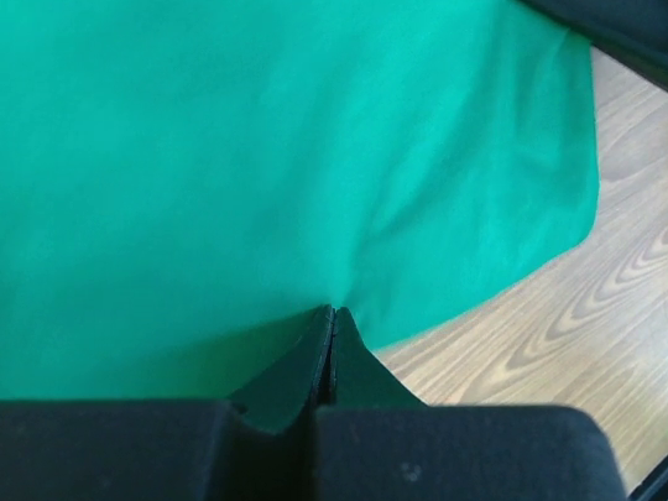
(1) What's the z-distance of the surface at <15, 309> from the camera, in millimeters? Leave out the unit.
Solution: 125
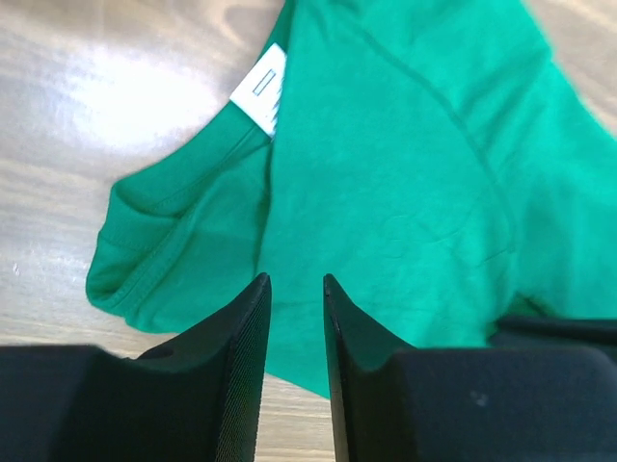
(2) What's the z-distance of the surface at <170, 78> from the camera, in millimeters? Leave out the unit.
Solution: 174
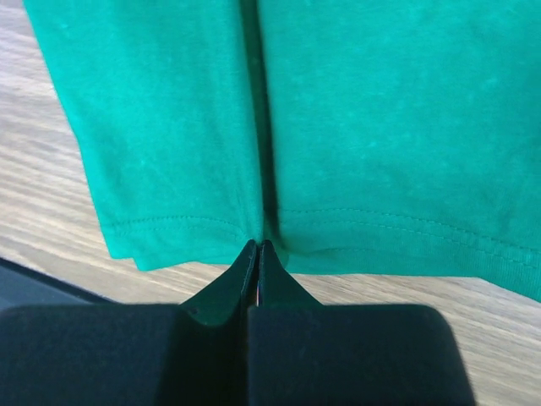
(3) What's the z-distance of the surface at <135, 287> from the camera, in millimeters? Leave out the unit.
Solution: 221
